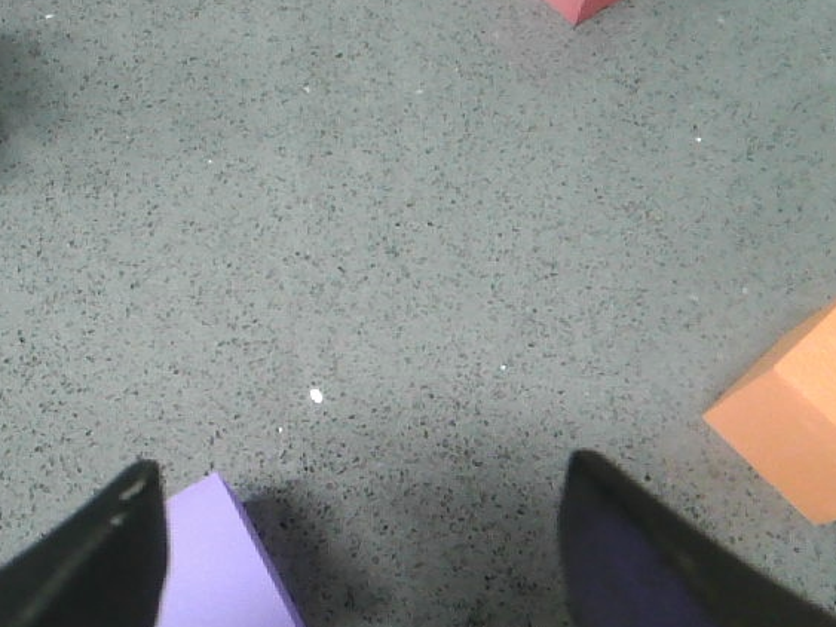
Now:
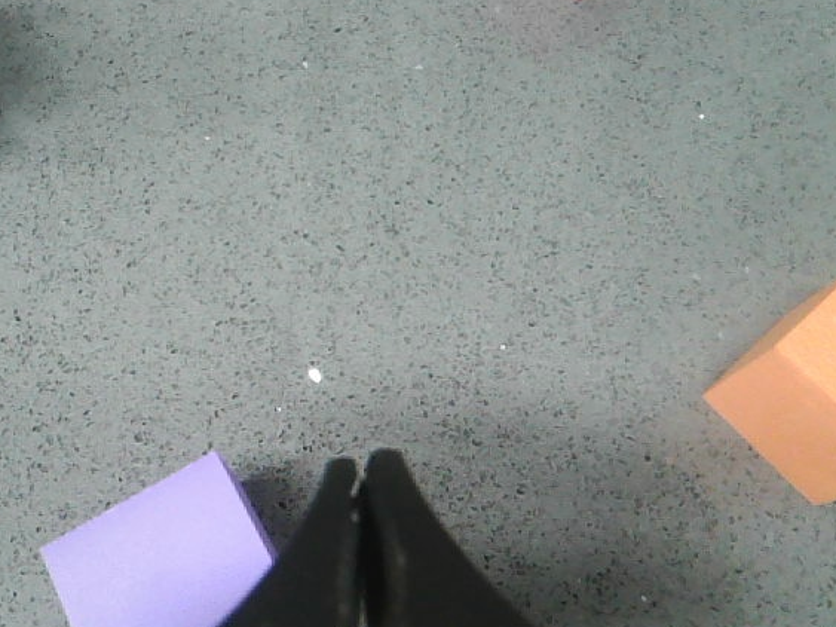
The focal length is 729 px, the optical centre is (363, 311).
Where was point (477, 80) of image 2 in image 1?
[476, 105]
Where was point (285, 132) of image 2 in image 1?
[287, 156]
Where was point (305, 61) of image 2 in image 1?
[306, 86]
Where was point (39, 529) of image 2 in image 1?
hidden
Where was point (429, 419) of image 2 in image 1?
[430, 439]
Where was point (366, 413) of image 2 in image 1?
[367, 434]
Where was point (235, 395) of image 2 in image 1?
[236, 416]
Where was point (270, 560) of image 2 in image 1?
[271, 581]
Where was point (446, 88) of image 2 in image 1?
[445, 112]
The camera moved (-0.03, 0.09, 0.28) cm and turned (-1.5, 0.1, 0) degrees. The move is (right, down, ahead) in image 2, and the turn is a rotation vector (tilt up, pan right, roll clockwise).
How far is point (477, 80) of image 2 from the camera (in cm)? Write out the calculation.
In image 1: (476, 105)
Lens distortion: small
Corrected for the turn = (476, 105) rotated by (1.5, -0.1, 0) degrees = (476, 84)
Parallax in y = 84 - 80 = 4 px, too small to triangulate
Depth ≈ 38.1 cm
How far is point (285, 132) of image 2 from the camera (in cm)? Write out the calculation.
In image 1: (287, 156)
Lens distortion: small
Corrected for the turn = (287, 156) rotated by (1.5, -0.1, 0) degrees = (285, 136)
Parallax in y = 136 - 132 = 4 px, too small to triangulate
Depth ≈ 36.5 cm
